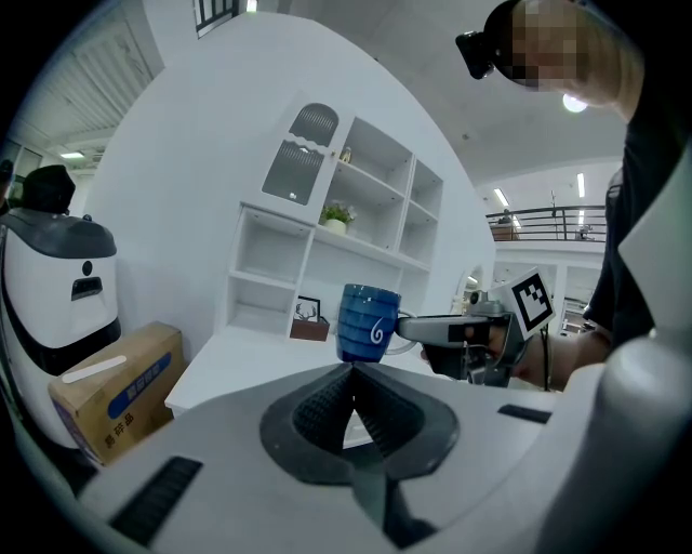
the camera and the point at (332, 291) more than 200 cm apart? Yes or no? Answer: No
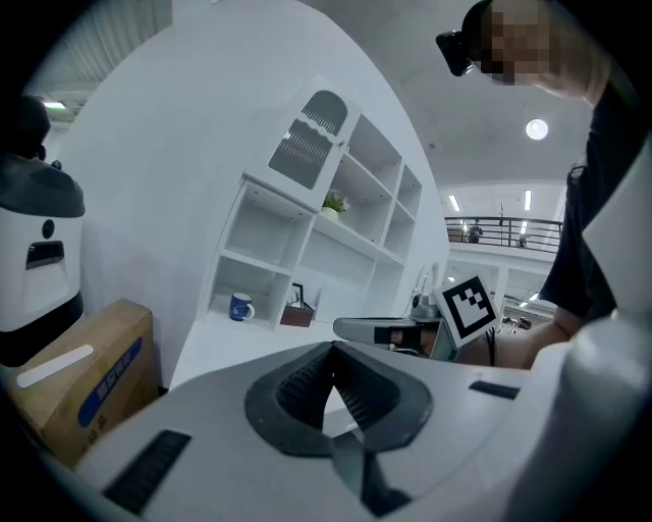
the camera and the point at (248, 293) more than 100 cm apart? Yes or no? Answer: No
